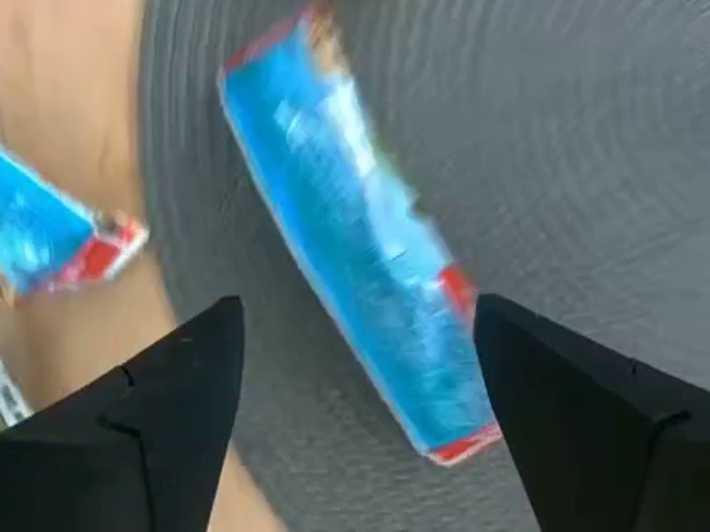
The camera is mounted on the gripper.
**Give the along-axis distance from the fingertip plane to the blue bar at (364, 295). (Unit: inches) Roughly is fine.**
The blue bar at (364, 295): 1 inch.

